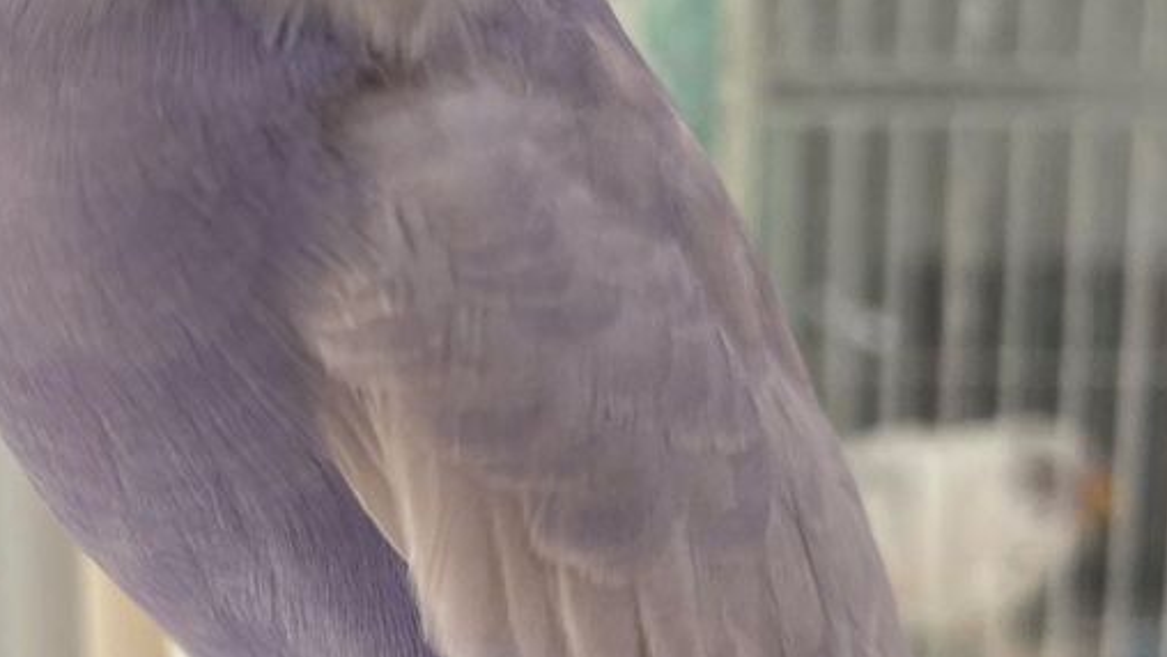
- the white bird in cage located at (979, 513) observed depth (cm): 58.2
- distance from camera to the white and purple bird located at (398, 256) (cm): 22.4
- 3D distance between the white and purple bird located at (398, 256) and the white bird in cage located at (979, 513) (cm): 38.0
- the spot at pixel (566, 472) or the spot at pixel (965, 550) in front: spot at pixel (566, 472)
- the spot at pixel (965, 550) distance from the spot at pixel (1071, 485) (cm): 2.4
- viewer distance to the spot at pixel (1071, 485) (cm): 58.9
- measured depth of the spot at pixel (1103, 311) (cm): 63.5
